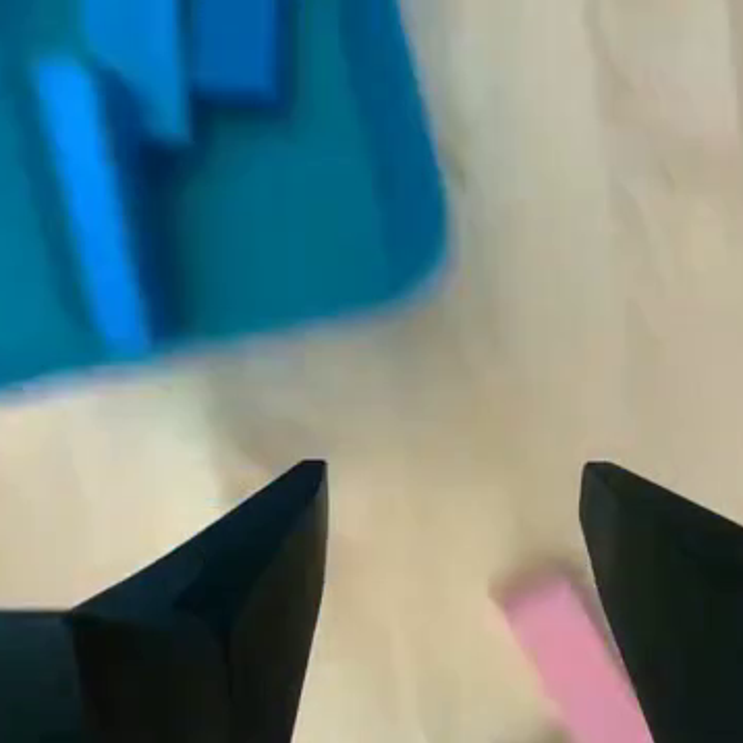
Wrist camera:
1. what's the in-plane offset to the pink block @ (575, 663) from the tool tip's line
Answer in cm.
right by 5.7 centimeters, then down by 11.2 centimeters
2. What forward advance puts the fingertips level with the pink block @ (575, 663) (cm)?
8.4 centimeters
